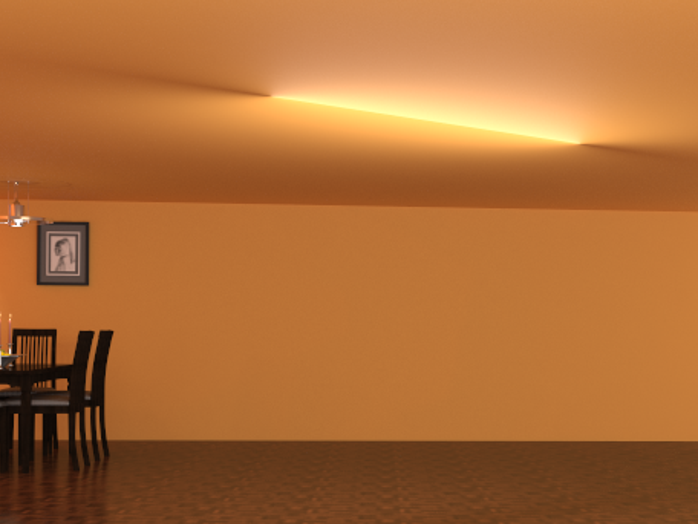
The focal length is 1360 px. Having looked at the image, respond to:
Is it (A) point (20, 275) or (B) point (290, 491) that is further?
(A) point (20, 275)

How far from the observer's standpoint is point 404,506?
635cm

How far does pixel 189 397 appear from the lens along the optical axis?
997 centimetres

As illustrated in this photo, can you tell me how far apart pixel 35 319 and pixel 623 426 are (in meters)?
4.33

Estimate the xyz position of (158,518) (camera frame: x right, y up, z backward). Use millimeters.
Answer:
(-824, -1119, -5997)

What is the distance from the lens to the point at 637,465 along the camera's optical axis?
322 inches

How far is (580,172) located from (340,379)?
309 centimetres

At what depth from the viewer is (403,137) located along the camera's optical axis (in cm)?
628

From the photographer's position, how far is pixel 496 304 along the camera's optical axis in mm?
9952

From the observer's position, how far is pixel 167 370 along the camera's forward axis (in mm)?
9988

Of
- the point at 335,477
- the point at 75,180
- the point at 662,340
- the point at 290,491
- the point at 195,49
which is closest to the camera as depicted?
the point at 195,49

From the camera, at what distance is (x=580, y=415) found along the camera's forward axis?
9.90m

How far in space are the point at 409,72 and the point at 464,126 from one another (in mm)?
1252

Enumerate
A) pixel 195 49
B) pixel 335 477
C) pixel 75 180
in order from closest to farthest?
pixel 195 49
pixel 335 477
pixel 75 180

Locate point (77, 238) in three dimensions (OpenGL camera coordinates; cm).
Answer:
(-193, 16, -1003)

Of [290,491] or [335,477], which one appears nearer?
[290,491]

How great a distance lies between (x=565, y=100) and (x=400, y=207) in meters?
4.89

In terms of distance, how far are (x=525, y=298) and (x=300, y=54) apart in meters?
5.79

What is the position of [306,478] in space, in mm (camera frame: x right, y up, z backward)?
(-230, -1194, -7500)

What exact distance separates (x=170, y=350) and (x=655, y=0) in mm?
6910

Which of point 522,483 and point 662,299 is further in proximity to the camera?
point 662,299

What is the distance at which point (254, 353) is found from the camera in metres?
9.98

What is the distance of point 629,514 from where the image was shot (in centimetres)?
605
